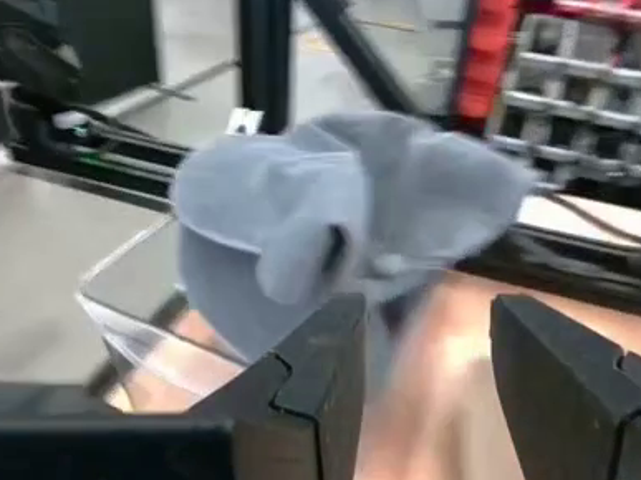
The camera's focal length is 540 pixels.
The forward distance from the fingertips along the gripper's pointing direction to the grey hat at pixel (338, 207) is 3.3 in.
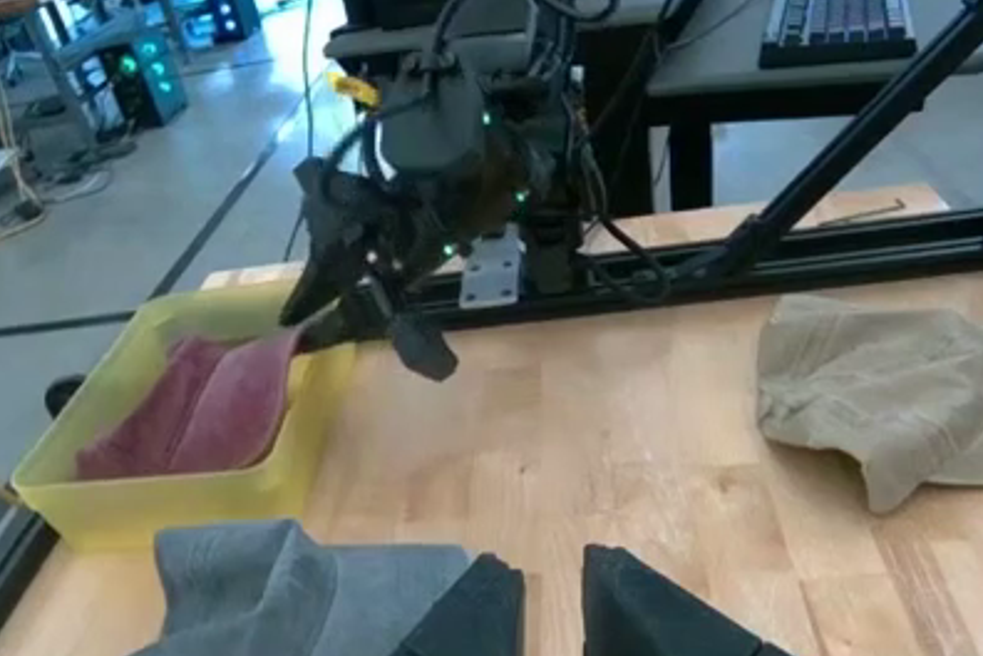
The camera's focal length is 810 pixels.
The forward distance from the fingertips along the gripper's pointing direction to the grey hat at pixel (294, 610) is 9.9 in.
